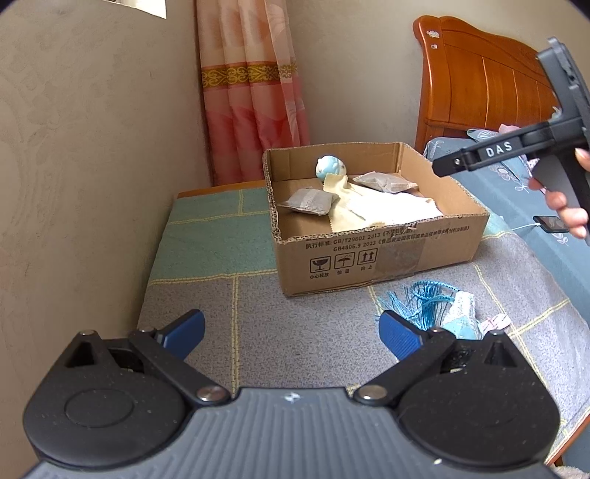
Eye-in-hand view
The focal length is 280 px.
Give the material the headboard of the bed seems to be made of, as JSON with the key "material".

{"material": "wood"}

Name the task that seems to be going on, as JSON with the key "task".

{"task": "packing or unpacking a box"}

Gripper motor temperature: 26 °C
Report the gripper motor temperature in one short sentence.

The gripper motor temperature is 26 °C.

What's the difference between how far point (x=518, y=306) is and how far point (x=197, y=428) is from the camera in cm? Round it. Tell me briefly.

About 20 centimeters.

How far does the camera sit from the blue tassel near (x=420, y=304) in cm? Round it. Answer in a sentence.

It's about 26 centimeters away.

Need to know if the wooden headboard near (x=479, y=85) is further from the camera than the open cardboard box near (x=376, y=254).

yes

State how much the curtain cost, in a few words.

Can't tell from the photo.

